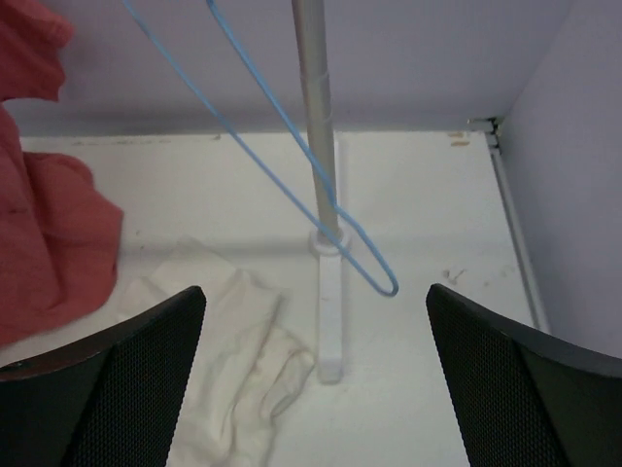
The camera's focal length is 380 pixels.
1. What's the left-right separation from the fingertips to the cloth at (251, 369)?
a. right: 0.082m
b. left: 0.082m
b.
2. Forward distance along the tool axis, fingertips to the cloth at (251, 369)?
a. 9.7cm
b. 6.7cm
a.
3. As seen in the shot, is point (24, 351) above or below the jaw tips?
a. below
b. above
a.
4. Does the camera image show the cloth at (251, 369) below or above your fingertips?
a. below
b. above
a.
